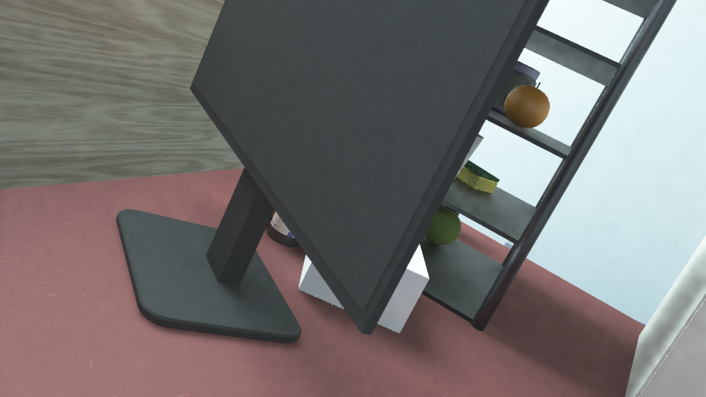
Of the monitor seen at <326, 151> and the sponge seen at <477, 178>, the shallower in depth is the monitor.
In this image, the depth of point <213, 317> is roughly 0.60 m.
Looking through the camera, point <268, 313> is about 0.66 m away.
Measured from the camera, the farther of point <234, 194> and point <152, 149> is point <152, 149>.
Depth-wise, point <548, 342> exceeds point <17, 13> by 0.15 m.
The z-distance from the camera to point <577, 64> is 1.03 m.
